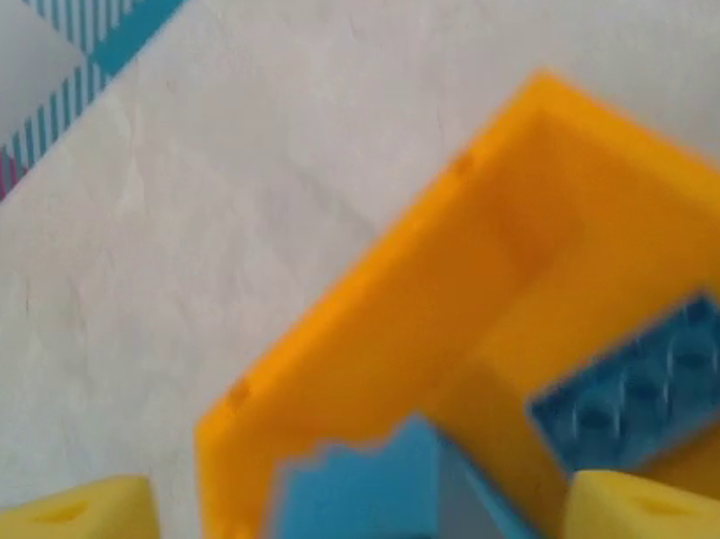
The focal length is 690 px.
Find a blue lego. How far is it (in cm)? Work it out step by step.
Location: (685, 371)
Edge pixels: (622, 344), (683, 441)
Size in the image = √((683 - 622)² + (441 - 344)²) = 115 px
Physical size ≈ 3.1 cm
Distance from the camera = focal length × physical size / size in the image = 690 × 3.1 / 115 = 18.6 cm
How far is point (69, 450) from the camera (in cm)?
31.3
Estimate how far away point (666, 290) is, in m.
0.21
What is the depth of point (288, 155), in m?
0.33
